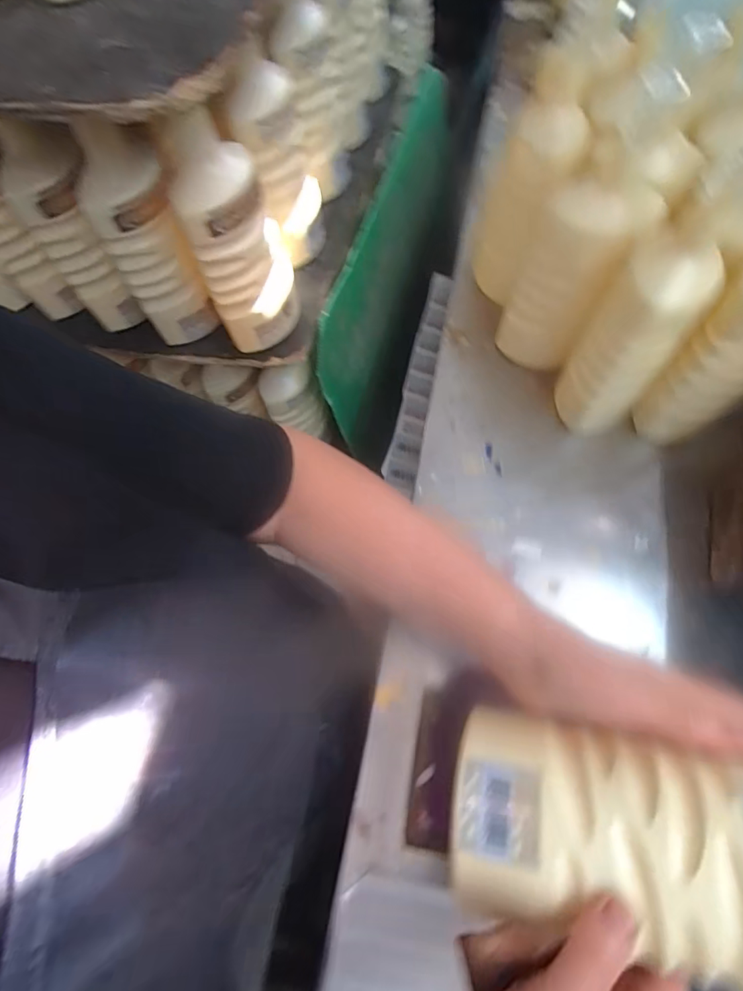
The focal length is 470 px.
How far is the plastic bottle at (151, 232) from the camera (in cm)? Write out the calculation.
Opposite edges: (95, 117), (179, 344)
True size ≈ 24.1 cm
Size in pixels = √((179 − 95)² + (344 − 117)²) = 242 px
Depth = focal length × true size ÷ size in pixels = 470 × 24.1 ÷ 242 = 46.8 cm
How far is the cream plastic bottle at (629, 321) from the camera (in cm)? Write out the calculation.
Opposite edges: (708, 241), (566, 426)
True size ≈ 21.3 cm
Size in pixels = √((708 − 566)² + (426 − 241)²) = 233 px
Depth = focal length × true size ÷ size in pixels = 470 × 21.3 ÷ 233 = 43.0 cm
